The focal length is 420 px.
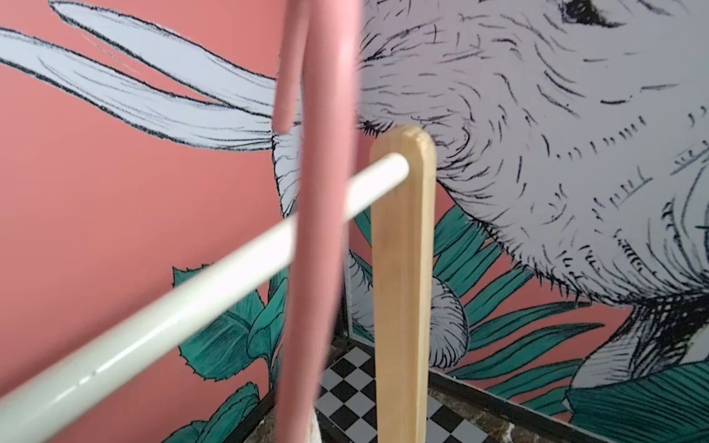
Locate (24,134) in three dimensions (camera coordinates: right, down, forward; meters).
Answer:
(-0.299, -0.075, 0.333)

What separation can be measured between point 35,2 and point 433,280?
61.4cm

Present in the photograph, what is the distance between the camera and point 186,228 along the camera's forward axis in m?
0.50

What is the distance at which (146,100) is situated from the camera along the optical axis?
0.43m

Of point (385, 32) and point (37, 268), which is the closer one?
point (37, 268)

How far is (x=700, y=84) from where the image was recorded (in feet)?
1.53

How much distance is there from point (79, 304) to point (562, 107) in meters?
0.57

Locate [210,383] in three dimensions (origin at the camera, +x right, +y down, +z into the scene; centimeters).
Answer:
(-21.0, 22.1, 57.3)

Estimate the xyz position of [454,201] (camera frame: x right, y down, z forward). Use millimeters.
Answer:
(134, -26, 643)

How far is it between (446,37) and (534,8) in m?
0.10

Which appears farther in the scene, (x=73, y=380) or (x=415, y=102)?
(x=415, y=102)

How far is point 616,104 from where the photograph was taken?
1.657ft

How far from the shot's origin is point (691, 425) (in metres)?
0.59

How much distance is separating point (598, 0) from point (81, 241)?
1.861ft

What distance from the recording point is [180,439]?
534mm

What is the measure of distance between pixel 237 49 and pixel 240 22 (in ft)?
0.10

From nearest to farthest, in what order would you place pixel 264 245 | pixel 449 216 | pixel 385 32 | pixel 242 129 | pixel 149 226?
pixel 264 245 → pixel 149 226 → pixel 242 129 → pixel 385 32 → pixel 449 216

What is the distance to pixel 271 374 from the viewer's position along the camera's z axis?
69.4 cm

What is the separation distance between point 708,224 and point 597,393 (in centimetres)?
24.9

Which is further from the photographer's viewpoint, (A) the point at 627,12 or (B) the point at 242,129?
(B) the point at 242,129

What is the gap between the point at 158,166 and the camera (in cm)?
45.8

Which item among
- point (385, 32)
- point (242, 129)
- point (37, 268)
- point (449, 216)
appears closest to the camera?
point (37, 268)

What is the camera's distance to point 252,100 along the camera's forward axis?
568 millimetres
